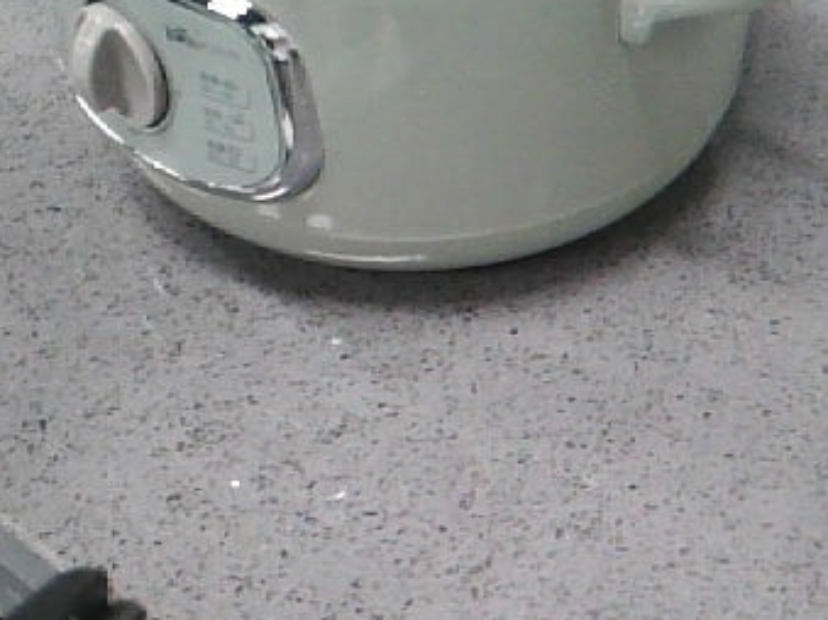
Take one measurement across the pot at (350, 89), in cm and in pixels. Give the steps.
True span ~ 21.3 cm
Opposite edges: (54, 13), (748, 13)
Span in pixels = 748 - 54 = 694 px
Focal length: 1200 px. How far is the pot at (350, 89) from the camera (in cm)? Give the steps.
Distance from the camera = focal length * true span / span in pixels = 1200 * 21.3 / 694 = 36.8 cm
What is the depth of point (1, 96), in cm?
49.2
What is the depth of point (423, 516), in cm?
35.3
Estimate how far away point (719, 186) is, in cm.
45.5
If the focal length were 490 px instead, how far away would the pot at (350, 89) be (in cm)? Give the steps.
Distance from the camera = focal length * true span / span in pixels = 490 * 21.3 / 694 = 15.0 cm
